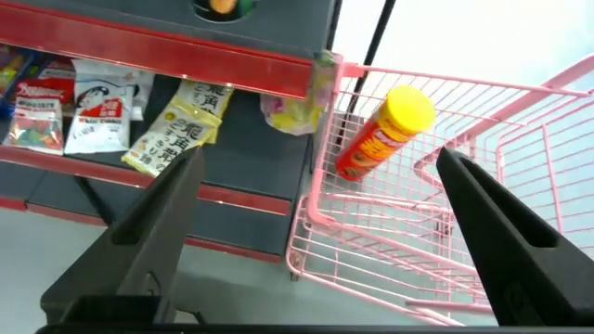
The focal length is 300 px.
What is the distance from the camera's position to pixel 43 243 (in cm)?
106.9

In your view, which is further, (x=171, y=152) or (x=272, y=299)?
(x=272, y=299)

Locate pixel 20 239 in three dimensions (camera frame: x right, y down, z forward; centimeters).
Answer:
(-96.0, 25.1, 107.2)

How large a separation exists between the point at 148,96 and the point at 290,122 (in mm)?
356

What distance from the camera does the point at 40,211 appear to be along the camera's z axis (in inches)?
41.20

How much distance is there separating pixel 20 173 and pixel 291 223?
3.116 feet

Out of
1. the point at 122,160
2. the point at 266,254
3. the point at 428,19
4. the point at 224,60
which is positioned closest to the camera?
the point at 224,60

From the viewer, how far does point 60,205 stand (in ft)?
3.363

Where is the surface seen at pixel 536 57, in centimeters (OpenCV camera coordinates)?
(140.1, -63.8, 175.1)

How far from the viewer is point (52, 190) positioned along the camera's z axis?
104.0 centimetres

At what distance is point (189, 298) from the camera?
3.441 ft

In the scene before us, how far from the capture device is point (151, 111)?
723mm

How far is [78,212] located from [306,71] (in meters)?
1.068

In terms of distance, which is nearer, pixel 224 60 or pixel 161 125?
pixel 224 60

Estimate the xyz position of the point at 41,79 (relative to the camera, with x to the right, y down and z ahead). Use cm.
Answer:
(-58.2, -20.5, 70.0)

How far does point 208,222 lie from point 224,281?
0.733ft

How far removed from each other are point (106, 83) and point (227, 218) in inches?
21.44

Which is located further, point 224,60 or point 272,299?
point 272,299

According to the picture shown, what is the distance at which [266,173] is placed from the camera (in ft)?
2.256

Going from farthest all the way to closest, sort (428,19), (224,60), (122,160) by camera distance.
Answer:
(428,19) > (122,160) > (224,60)

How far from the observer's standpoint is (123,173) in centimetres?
67.2

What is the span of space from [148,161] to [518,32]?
7.149 feet

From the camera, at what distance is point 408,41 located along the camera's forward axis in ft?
5.647
